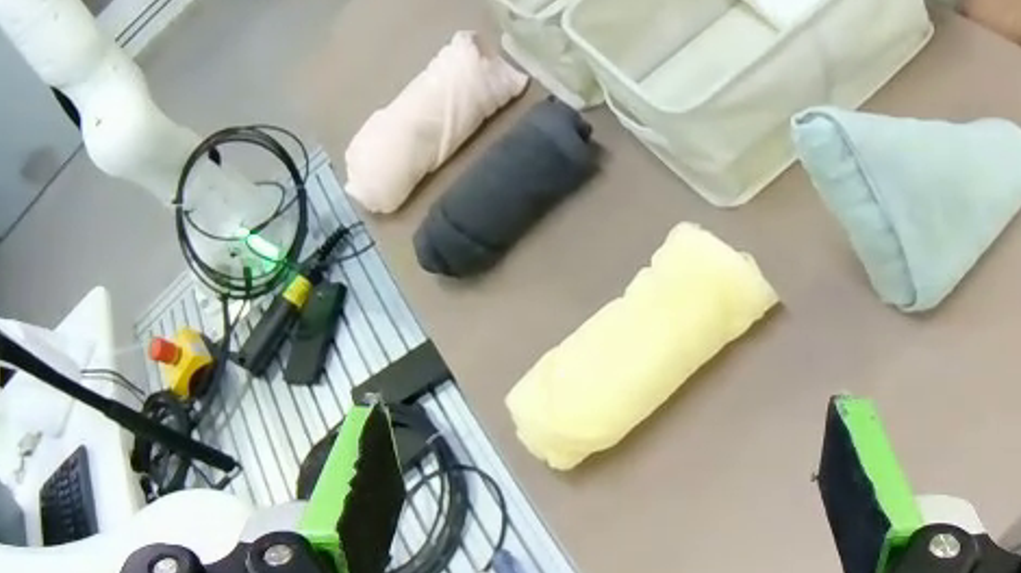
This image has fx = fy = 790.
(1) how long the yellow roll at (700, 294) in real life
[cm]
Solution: 21.9cm or so.
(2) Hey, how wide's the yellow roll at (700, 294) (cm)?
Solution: I'd say 8.6cm.
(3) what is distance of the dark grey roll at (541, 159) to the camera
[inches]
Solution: The dark grey roll at (541, 159) sits about 29.5in away.
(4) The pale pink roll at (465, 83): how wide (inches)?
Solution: Around 3.5in across.
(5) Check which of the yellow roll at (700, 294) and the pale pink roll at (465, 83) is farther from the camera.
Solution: Looks like the pale pink roll.
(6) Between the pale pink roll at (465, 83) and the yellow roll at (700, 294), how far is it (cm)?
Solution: I get 40.6cm.
